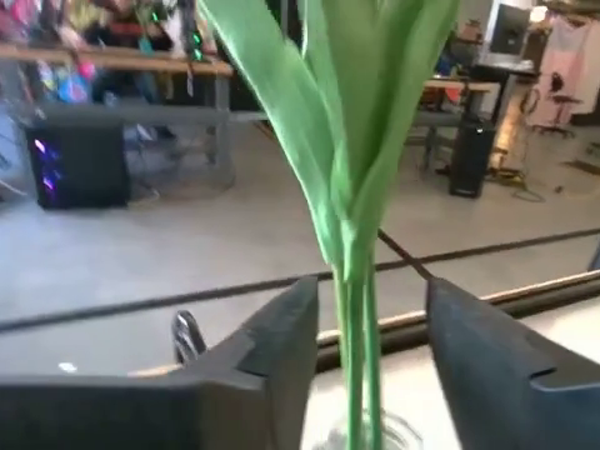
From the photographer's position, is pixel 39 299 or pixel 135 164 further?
pixel 135 164

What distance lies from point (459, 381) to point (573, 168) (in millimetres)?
5319

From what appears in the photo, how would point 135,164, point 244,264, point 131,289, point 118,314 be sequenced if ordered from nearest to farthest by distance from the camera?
point 118,314 → point 131,289 → point 244,264 → point 135,164

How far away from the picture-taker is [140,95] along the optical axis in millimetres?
2935

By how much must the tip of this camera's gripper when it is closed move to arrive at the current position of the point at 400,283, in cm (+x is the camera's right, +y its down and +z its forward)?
(50.5, 28.2, 195.7)

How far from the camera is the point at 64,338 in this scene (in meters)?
1.554

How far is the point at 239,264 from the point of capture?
2.107 metres

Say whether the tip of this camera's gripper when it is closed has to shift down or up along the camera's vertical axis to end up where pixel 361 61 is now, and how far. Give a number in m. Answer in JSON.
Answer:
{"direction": "up", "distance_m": 0.056}

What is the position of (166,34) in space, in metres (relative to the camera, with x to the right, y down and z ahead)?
(-0.921, -1.332, 2.927)

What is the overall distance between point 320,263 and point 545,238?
5.505 ft

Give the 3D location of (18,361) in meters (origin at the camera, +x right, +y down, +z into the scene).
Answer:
(-0.943, 0.461, 1.447)

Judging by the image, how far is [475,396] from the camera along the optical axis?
0.074 m

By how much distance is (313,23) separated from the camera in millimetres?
87

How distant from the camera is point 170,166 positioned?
329.1cm

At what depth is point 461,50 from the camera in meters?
3.921

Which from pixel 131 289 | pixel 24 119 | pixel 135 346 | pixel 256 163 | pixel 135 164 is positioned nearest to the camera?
pixel 135 346

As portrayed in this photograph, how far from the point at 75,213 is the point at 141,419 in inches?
109.43

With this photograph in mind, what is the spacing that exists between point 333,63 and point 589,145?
21.272ft

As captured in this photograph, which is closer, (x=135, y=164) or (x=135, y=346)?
(x=135, y=346)

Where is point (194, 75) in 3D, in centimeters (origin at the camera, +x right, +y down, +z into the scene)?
(-68.6, -98.3, 274.4)

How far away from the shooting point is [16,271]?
1.920 meters

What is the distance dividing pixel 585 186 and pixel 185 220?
148.29 inches

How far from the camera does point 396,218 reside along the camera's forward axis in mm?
2819

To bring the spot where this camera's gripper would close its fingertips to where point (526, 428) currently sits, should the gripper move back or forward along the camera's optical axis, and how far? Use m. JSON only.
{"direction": "back", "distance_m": 0.050}

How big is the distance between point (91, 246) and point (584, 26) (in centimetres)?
580.1

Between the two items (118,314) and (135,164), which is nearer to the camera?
(118,314)

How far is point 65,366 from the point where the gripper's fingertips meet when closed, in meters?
1.614
